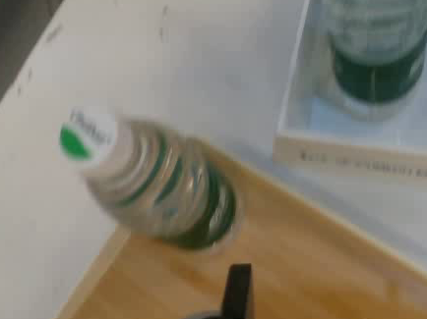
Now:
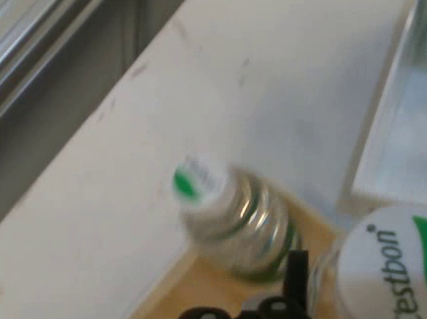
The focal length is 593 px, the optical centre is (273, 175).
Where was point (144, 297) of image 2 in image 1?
[83, 279]
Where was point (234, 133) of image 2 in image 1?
[157, 94]
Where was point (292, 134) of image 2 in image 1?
[218, 87]
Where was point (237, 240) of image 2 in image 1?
[149, 199]
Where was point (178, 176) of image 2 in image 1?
[64, 134]
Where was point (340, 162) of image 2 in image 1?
[272, 109]
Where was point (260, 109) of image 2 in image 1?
[181, 64]
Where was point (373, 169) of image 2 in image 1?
[303, 110]
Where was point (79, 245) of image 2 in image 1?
[7, 235]
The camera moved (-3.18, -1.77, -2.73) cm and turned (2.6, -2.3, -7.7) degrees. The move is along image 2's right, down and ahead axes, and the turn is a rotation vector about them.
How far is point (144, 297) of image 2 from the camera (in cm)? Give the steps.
Match in image 1: (83, 279)
Lens distortion: small
Without the rotation = (83, 279) rotated by (-2.6, 2.3, 7.7) degrees = (94, 281)
Parallax in x = 94 - 144 = -50 px
Pixels from centre = 94 - 273 = -179 px
Depth = (focal length * move right - pixels from centre * move ahead) / parallax = (593 * (-3.18) - (-179) * (-2.73)) / (-50) = (-1885.74 - 488.67) / (-50) = -2374.41 / (-50) = 47.5 cm
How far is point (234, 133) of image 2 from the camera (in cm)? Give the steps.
Match in image 1: (157, 94)
Lens distortion: small
Without the rotation = (157, 94) rotated by (-2.6, 2.3, 7.7) degrees = (192, 109)
Parallax in x = 192 - 234 = -42 px
Pixels from centre = 192 - 273 = -81 px
Depth = (focal length * move right - pixels from centre * move ahead) / parallax = (593 * (-3.18) - (-81) * (-2.73)) / (-42) = (-1885.74 - 221.13) / (-42) = -2106.87 / (-42) = 50.2 cm
